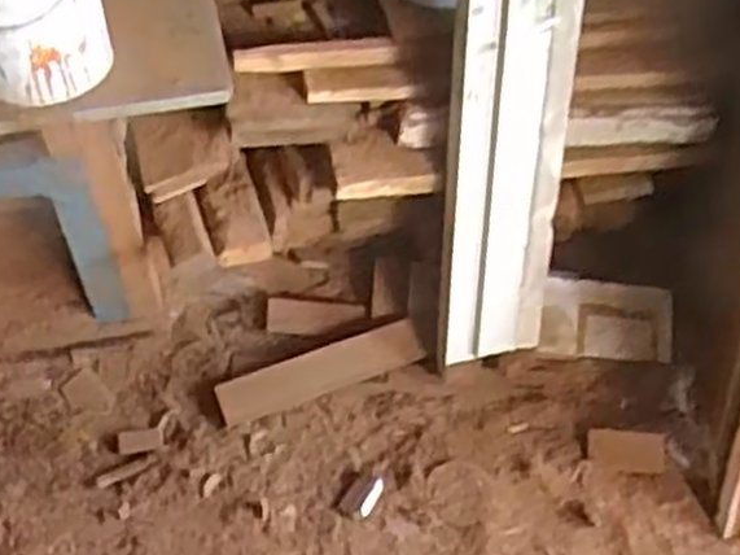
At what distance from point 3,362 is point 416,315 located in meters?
0.638

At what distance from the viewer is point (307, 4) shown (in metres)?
1.418

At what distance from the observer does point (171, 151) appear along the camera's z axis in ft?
4.460

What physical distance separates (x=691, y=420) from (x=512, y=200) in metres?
0.451

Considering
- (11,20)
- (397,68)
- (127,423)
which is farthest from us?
(127,423)

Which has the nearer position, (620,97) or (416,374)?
(620,97)

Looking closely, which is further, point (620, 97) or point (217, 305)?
point (217, 305)

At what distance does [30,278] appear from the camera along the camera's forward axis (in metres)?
1.605

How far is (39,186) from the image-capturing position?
136.6 centimetres

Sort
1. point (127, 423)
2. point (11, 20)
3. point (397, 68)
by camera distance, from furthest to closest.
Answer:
point (127, 423) → point (397, 68) → point (11, 20)

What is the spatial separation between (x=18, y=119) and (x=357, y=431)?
26.81 inches

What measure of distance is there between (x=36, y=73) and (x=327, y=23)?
0.438 m

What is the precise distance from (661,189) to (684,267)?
0.167 m

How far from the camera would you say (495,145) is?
1.330m

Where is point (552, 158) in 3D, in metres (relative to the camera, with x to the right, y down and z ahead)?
(0.245, -0.159, 1.360)

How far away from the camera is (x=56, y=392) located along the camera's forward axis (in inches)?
60.49

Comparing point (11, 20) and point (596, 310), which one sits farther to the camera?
point (596, 310)

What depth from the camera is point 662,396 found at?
156.6 centimetres

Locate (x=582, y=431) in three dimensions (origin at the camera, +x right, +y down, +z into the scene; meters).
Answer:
(0.326, 0.236, 1.563)

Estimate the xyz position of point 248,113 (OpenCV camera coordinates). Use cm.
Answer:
(-16.0, -21.5, 132.4)

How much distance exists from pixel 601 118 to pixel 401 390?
50.7 centimetres

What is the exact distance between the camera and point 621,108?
140.1 cm

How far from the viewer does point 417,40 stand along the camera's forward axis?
1317mm
